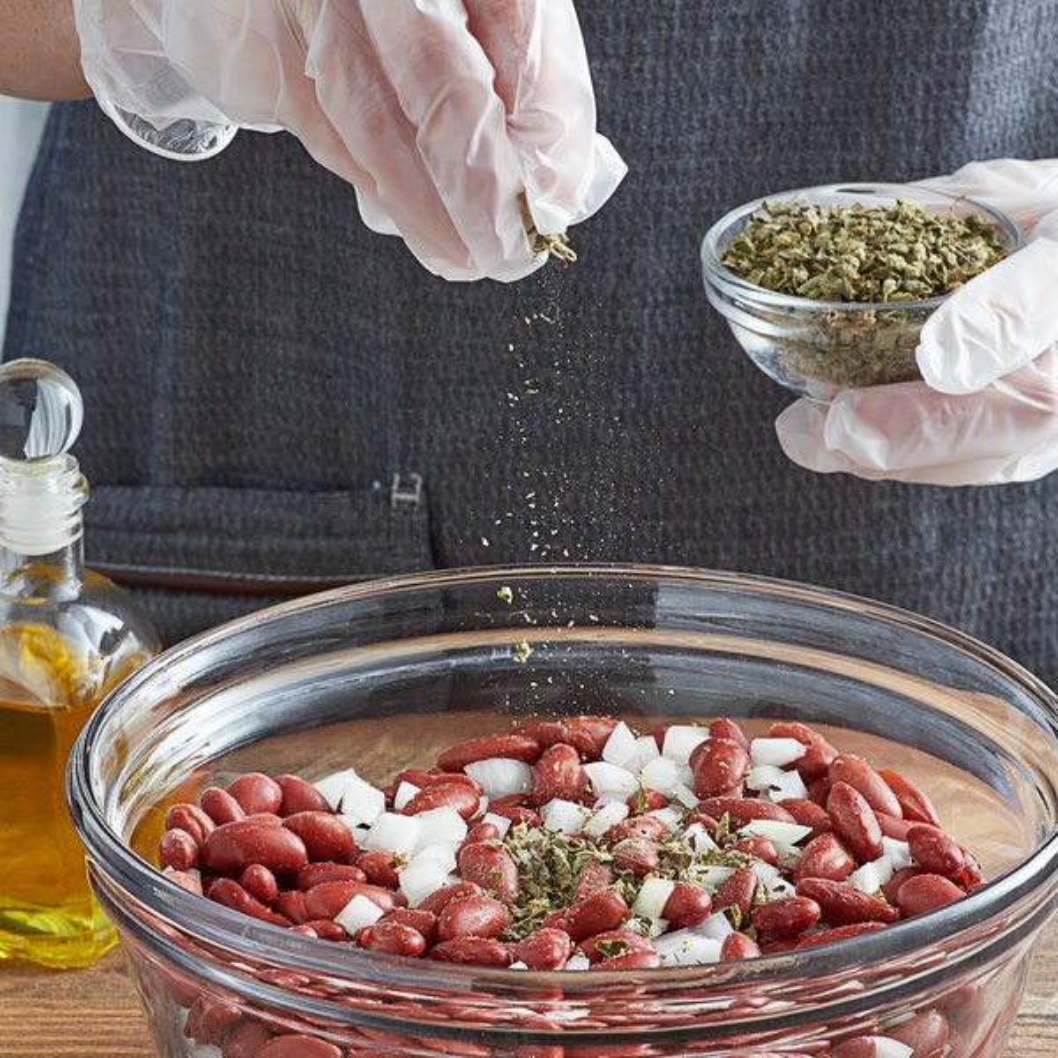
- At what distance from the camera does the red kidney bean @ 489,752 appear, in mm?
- 442 millimetres
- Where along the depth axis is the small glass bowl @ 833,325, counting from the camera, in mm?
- 468 millimetres
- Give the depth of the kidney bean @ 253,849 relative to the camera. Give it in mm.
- 403 millimetres
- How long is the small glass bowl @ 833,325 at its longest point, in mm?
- 65 millimetres
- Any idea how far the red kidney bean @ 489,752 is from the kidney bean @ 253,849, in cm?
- 5.9 centimetres
